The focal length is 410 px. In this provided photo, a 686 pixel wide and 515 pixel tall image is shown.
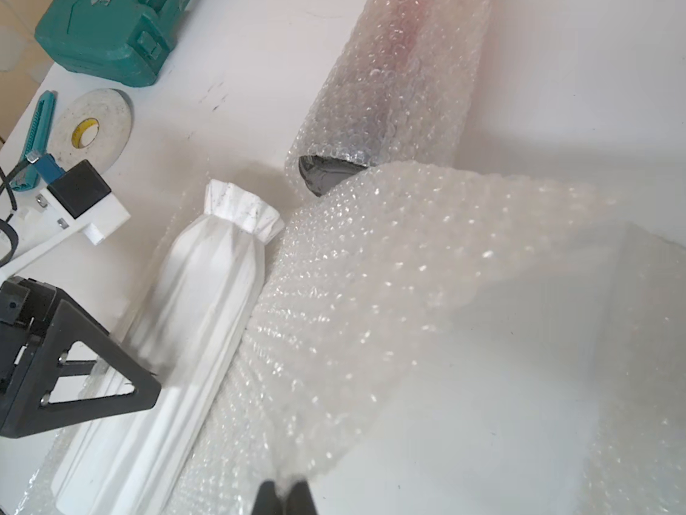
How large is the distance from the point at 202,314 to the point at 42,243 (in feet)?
0.38

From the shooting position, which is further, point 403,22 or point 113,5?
point 113,5

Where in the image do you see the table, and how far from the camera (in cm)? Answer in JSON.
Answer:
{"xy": [252, 73], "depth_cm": 44.4}

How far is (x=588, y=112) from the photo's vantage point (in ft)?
1.15

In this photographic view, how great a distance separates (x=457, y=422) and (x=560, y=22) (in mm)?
318

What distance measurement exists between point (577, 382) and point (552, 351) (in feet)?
0.07

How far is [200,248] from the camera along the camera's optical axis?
0.970 feet

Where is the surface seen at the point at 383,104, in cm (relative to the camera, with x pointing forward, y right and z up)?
(26.7, 2.3, 8.9)

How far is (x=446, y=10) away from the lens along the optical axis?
323 millimetres

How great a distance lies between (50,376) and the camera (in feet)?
0.65

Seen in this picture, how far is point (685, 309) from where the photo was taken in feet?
0.96

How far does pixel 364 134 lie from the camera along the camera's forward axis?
0.21 metres

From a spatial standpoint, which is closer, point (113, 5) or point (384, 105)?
point (384, 105)

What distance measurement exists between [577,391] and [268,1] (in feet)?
1.55

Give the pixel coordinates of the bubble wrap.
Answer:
[410, 324]

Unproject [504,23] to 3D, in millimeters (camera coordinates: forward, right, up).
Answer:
(395, 137, 190)

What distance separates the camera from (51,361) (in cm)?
19.7

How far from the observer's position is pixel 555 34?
1.251 feet

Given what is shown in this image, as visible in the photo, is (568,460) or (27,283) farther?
(568,460)
